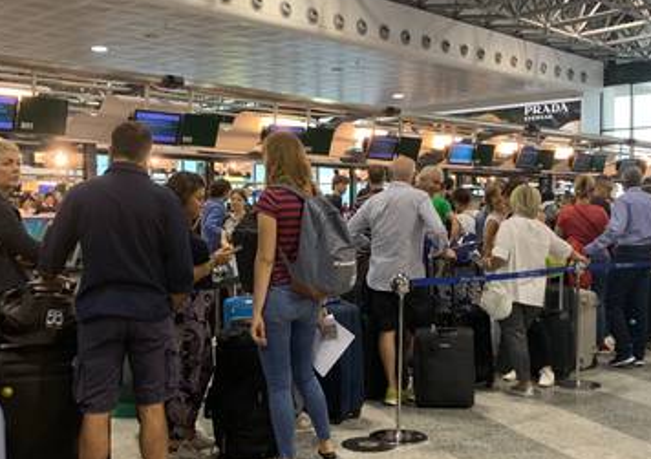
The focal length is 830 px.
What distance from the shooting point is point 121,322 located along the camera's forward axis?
10.2ft

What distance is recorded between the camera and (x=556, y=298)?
21.4ft

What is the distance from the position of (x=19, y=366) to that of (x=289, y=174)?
136cm

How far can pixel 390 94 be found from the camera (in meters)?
20.8

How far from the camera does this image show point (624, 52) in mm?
22361

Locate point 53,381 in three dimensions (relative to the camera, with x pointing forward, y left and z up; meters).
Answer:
(3.25, 1.06, -0.60)

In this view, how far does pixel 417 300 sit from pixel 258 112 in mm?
5911

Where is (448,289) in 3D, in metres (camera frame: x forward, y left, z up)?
(6.14, -0.92, -0.45)

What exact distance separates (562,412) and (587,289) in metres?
1.86

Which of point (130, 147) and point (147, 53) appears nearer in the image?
point (130, 147)

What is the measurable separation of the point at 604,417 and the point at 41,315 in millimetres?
3517

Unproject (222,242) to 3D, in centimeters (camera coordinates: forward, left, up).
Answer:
(769, 96, -12)

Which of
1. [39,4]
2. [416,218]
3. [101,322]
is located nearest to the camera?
[101,322]

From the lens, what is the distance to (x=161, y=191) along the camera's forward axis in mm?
3179

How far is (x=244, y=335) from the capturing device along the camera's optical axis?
4053 millimetres

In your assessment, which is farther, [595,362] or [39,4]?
[39,4]

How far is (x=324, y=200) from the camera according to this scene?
12.2ft

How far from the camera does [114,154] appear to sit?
324 cm

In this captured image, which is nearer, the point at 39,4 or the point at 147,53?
the point at 39,4

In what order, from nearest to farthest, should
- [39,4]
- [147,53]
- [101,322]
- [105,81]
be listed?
[101,322]
[105,81]
[39,4]
[147,53]

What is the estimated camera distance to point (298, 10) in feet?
45.9

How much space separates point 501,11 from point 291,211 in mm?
14738

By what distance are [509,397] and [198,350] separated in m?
2.46
